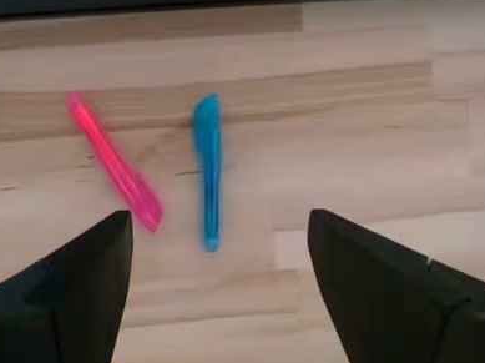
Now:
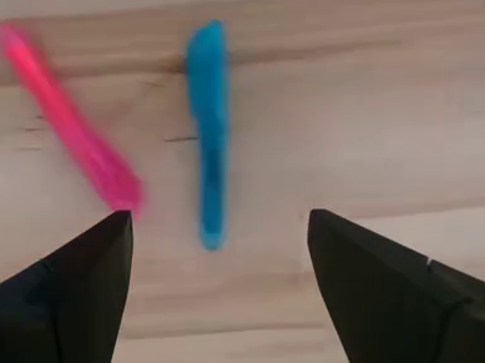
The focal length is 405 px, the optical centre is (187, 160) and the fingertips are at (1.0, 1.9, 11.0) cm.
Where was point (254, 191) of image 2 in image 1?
[240, 209]
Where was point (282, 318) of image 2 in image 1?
[262, 306]
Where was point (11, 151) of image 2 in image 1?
[71, 182]
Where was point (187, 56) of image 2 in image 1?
[194, 116]
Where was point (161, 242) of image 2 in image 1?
[174, 248]
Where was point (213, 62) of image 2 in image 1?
[212, 120]
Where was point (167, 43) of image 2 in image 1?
[181, 107]
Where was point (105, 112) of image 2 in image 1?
[137, 154]
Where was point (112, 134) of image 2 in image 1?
[142, 169]
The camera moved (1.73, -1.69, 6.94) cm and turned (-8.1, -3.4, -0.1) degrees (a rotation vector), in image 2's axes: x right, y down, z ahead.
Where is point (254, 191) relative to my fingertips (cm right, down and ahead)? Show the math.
Same point in image 1: (240, 209)
Lens distortion: small
Without the rotation = (240, 209) rotated by (8.1, 3.4, 0.1) degrees = (264, 152)
Disparity in y = 152 - 191 = -39 px
Pixels from centre = 152 - 160 = -8 px
Depth = (focal length * move down - pixels from centre * move ahead) / disparity = (405 * (-1.69) - (-8) * 6.94) / (-39) = (-684.45 - (-55.52)) / (-39) = -628.93 / (-39) = 16.1 cm
Right of the camera = (x - centre x) * depth / focal length = (254 - 187) * 16.1 / 405 = 2.7 cm
Down from the camera = (y - centre y) * depth / focal length = (191 - 160) * 16.1 / 405 = 1.2 cm
Offset = (right, down, depth) - fingertips = (2.7, 1.2, 16.1) - (1.0, 1.9, 11.0) = (1.7, -0.7, 5.1) cm
Between the fingers? no
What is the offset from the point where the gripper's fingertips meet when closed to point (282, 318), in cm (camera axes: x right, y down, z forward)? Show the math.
Same point in image 1: (262, 306)
Lens distortion: small
Without the rotation = (262, 306) rotated by (8.1, 3.4, 0.1) degrees = (284, 246)
Disparity in y = 246 - 318 = -72 px
Pixels from centre = 246 - 160 = 86 px
Depth = (focal length * move down - pixels from centre * move ahead) / disparity = (405 * (-1.69) - 86 * 6.94) / (-72) = (-684.45 - 596.84) / (-72) = -1281.29 / (-72) = 17.8 cm
Right of the camera = (x - centre x) * depth / focal length = (282 - 187) * 17.8 / 405 = 4.2 cm
Down from the camera = (y - centre y) * depth / focal length = (318 - 160) * 17.8 / 405 = 6.9 cm
Offset = (right, down, depth) - fingertips = (4.2, 6.9, 17.8) - (1.0, 1.9, 11.0) = (3.2, 5.0, 6.8) cm
Between the fingers? no
